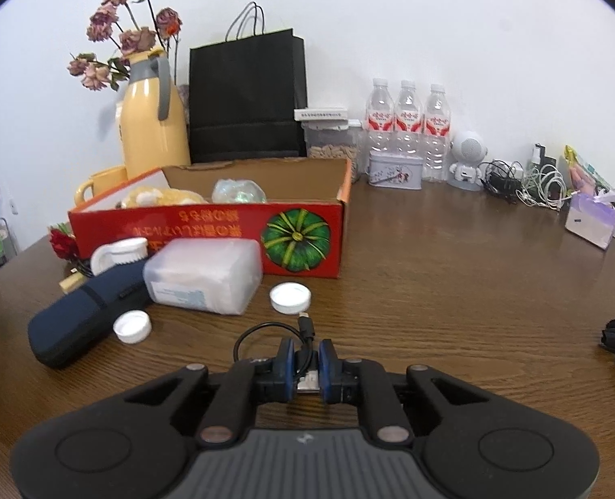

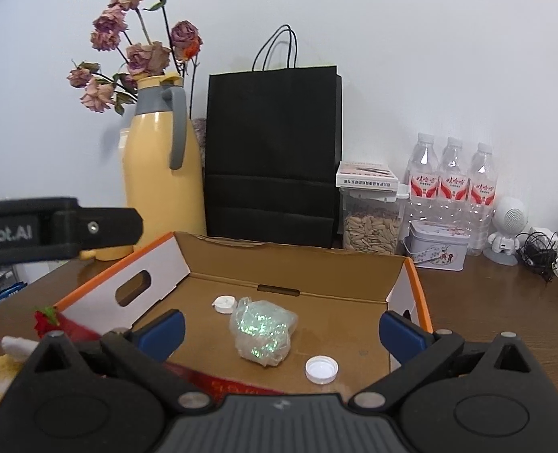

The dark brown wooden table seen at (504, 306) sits 336 mm from the camera.
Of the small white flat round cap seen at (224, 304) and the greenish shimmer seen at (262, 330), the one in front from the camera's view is the greenish shimmer.
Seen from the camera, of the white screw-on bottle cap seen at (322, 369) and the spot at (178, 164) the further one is the spot at (178, 164).
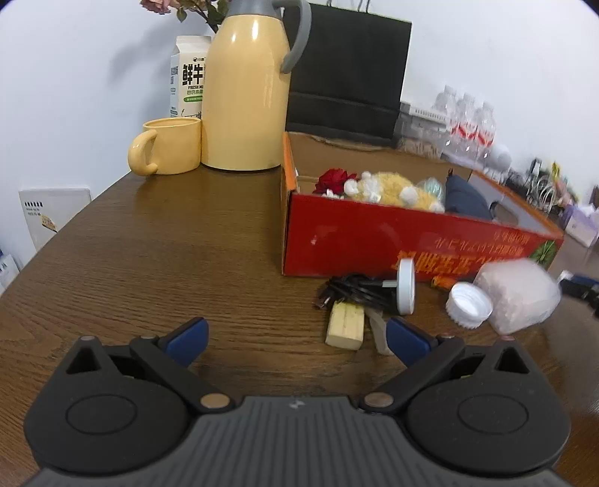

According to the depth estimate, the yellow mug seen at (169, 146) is 353 mm from the camera.
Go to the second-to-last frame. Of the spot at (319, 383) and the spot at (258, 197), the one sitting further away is the spot at (258, 197).
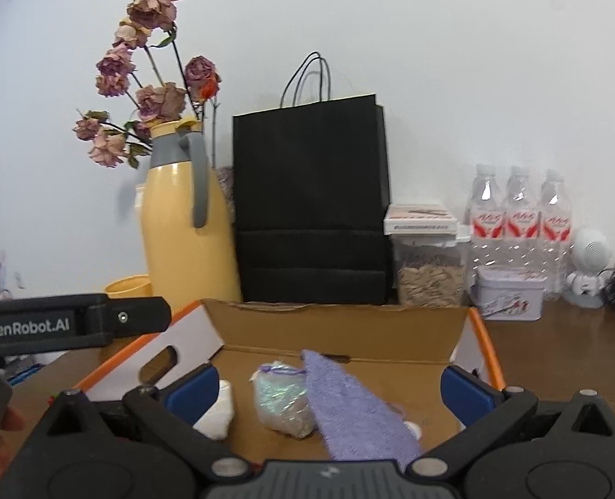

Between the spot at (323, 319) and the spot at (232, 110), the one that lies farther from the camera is the spot at (232, 110).
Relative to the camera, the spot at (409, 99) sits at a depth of 530 mm.
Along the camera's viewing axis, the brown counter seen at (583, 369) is 278 mm out.
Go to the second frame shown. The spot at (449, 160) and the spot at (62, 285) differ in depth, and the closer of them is the spot at (62, 285).
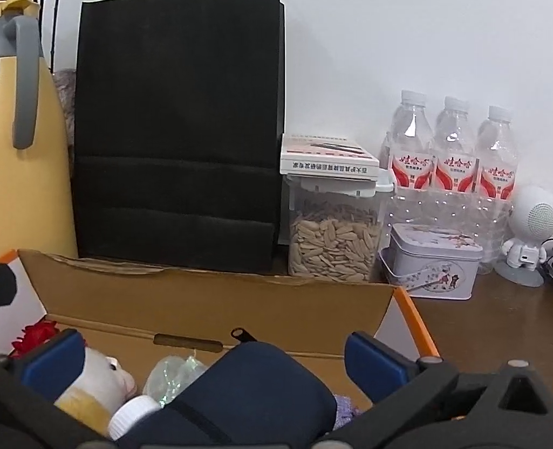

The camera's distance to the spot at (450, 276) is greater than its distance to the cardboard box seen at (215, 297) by 122 mm.
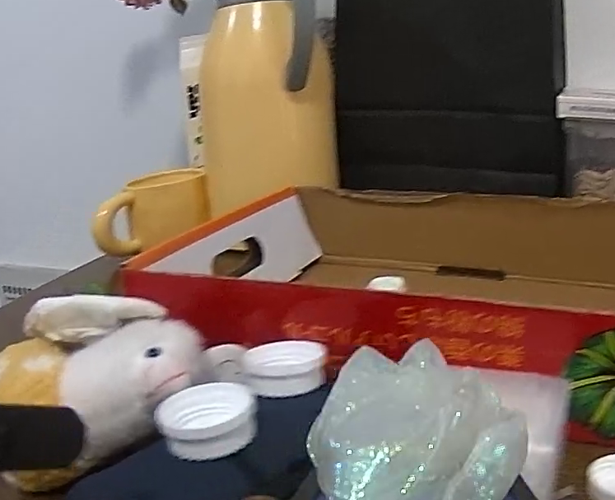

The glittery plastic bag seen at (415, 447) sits 111 mm from the camera.
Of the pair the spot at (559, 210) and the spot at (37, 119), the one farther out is the spot at (37, 119).
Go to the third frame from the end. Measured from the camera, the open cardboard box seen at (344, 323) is 363 mm away.
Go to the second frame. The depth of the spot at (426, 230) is 463 mm.
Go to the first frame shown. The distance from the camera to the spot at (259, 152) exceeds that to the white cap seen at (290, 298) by 376 mm.
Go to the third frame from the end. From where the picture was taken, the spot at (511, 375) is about 301 mm away.
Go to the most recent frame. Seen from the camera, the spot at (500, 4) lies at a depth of 568 mm.
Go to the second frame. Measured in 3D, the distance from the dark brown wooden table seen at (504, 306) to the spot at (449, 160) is 292 mm.
